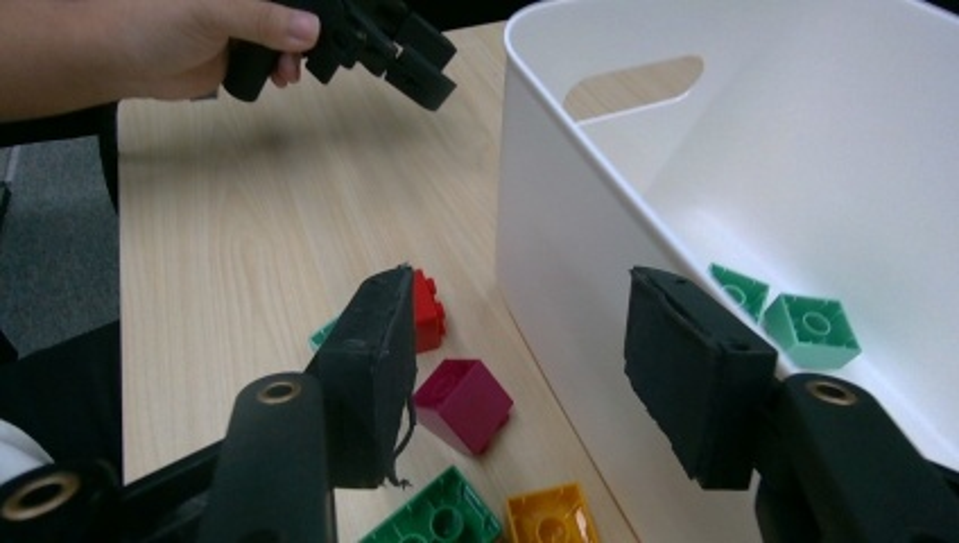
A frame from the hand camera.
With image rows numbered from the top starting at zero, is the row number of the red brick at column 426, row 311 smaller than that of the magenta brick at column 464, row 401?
yes
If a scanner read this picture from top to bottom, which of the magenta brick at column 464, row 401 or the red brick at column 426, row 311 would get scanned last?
the magenta brick
